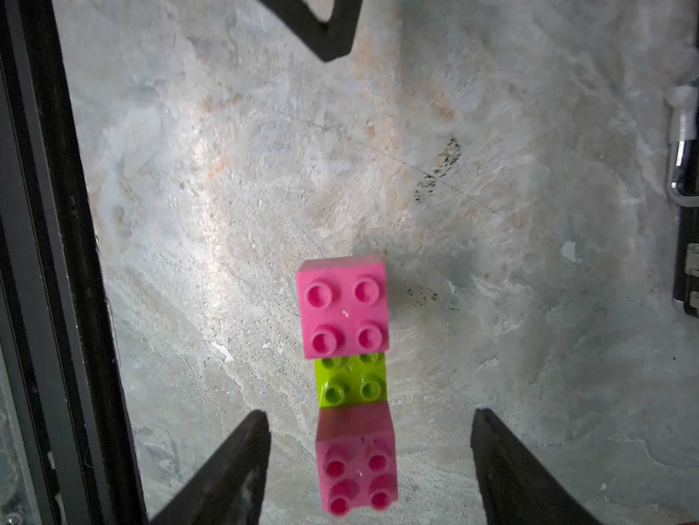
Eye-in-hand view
Q1. Tell me if the tool tip is pointed at the pink top brick at (x=357, y=468) with no more than 2.2 centimeters of miss.
A1. No

Q2. camera to the pink top brick at (x=357, y=468) distance pls
Measure in cm. Leave out the unit.
A2. 11.6

